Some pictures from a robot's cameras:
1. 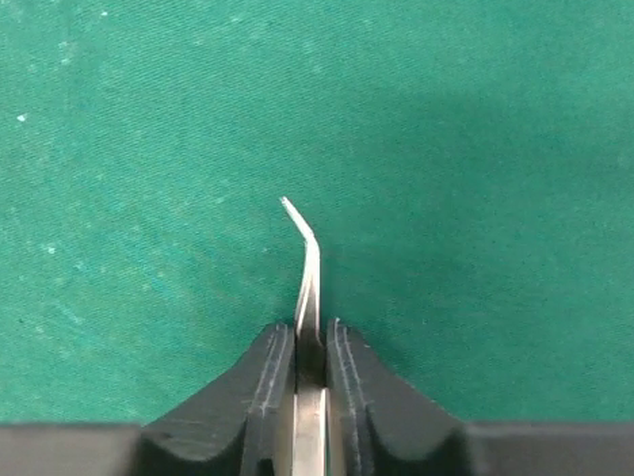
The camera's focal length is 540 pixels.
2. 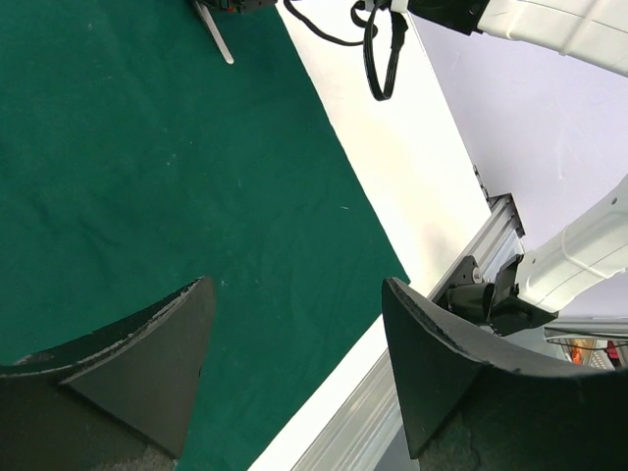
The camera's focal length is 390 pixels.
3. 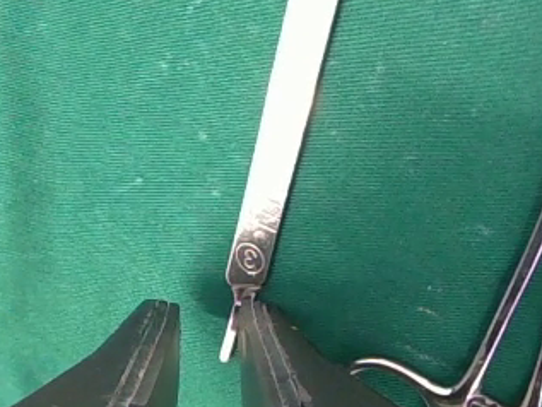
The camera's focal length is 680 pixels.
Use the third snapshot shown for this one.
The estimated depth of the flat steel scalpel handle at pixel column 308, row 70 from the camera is 12.3 centimeters.
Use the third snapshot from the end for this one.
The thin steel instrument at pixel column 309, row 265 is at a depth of 14.7 centimeters.
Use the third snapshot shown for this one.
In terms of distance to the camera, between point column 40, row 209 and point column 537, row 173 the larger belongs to point column 40, row 209.
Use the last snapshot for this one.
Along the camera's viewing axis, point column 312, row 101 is 12.5 centimeters out.
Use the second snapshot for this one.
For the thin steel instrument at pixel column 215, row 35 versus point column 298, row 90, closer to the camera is the thin steel instrument at pixel column 215, row 35.
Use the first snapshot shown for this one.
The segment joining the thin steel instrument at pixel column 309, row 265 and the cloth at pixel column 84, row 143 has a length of 6.9 centimeters.
